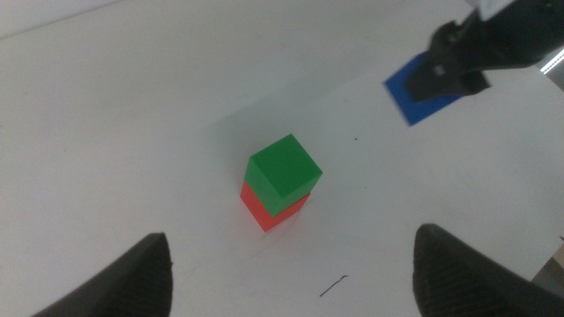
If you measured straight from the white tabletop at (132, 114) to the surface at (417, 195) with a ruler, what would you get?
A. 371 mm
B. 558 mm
A
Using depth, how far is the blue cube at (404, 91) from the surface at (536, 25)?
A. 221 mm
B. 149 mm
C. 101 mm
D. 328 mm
C
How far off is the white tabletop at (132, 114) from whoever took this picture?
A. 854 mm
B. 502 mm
B
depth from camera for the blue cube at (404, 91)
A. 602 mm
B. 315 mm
B
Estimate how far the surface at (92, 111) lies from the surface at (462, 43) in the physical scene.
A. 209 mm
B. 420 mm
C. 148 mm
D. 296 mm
B
